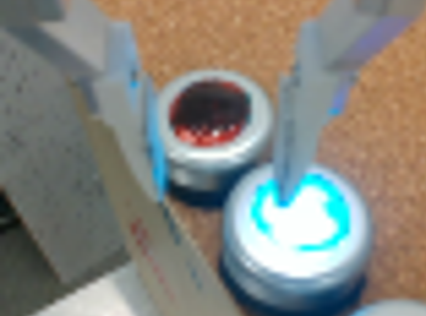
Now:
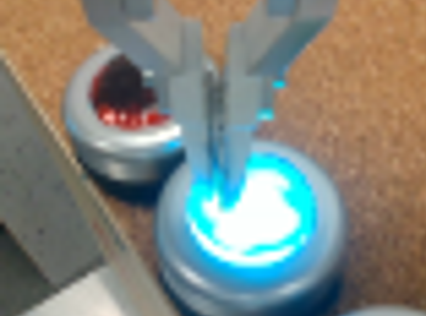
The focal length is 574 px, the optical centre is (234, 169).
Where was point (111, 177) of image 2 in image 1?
[180, 184]
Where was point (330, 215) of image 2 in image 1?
[360, 224]
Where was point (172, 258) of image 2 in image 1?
[233, 249]
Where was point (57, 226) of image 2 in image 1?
[71, 226]
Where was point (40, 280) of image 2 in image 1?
[51, 277]
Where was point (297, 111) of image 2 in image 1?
[330, 138]
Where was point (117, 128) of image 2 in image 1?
[189, 143]
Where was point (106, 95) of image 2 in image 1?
[183, 116]
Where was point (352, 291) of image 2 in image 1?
[372, 287]
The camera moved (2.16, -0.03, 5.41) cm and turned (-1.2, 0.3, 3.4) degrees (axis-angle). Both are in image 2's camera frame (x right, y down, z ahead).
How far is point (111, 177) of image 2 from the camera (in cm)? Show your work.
Match in image 1: (180, 184)
Lens distortion: small
Without the rotation = (180, 184) rotated by (1.2, -0.3, -3.4) degrees = (178, 175)
Shift in x = 178 − 111 = 67 px
Pixels from centre = 178 − 234 = -56 px
Depth = (focal length × move right − pixels from centre × move ahead) ÷ shift = (574 × 2.16 − (-56) × 5.41) ÷ 67 = (1239.84 − (-302.96)) ÷ 67 = 1542.8 ÷ 67 = 23.0 cm
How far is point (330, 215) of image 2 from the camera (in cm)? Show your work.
Match in image 1: (360, 224)
Lens distortion: small
Without the rotation = (360, 224) rotated by (1.2, -0.3, -3.4) degrees = (359, 204)
Shift in x = 359 − 330 = 29 px
Pixels from centre = 359 − 234 = 125 px
Depth = (focal length × move right − pixels from centre × move ahead) ÷ shift = (574 × 2.16 − 125 × 5.41) ÷ 29 = (1239.84 − 676.25) ÷ 29 = 563.59 ÷ 29 = 19.4 cm
